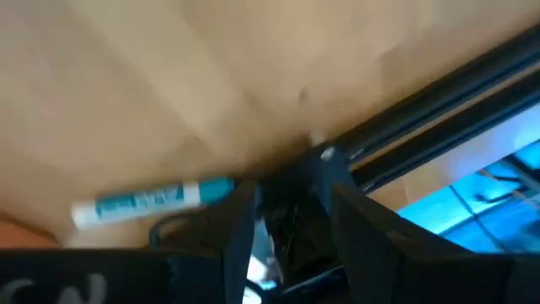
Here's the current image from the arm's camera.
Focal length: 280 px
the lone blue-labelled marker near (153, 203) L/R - left
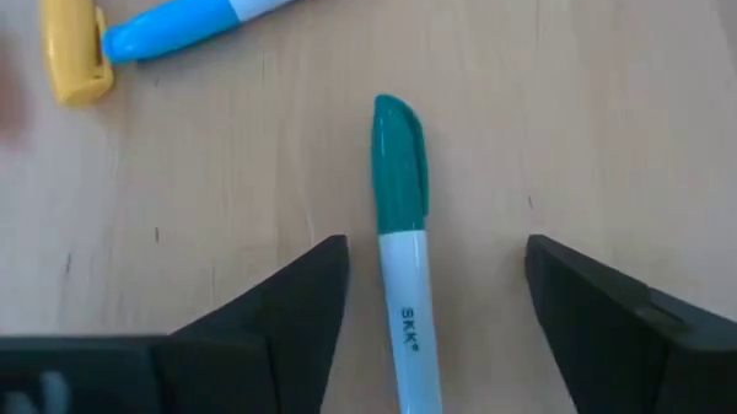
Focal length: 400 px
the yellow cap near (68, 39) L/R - left
